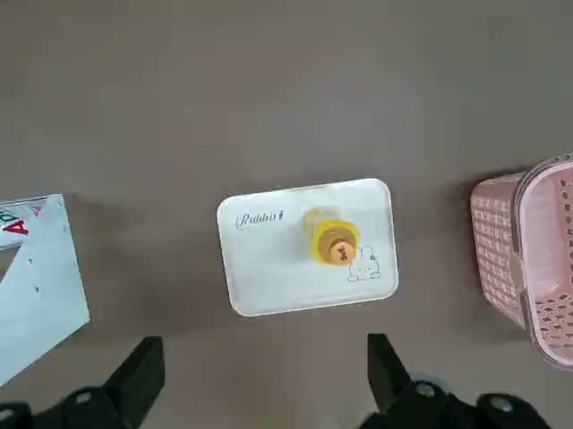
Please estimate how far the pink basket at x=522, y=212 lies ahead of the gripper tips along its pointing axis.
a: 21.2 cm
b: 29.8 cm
b: 29.8 cm
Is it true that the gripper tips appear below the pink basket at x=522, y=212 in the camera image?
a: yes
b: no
a: yes
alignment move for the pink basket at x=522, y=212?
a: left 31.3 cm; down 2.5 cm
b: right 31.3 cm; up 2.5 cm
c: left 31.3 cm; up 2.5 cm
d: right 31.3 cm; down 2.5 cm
b: right 31.3 cm; up 2.5 cm
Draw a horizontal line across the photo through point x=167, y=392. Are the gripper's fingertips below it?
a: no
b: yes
a: no
